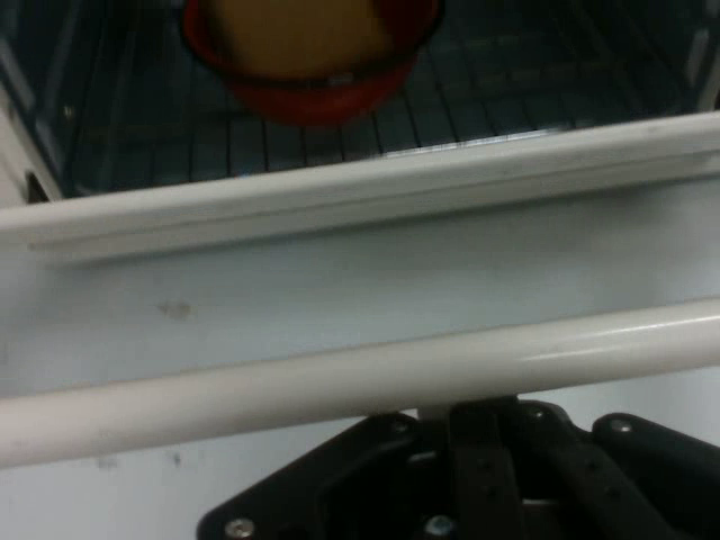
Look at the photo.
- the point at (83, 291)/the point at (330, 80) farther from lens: the point at (83, 291)
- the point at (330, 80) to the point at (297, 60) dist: 6.2 centimeters
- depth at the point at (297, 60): 42.8 centimeters
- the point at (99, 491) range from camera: 35.0 centimeters
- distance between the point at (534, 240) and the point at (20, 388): 32.1 centimeters
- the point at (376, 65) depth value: 37.8 centimeters
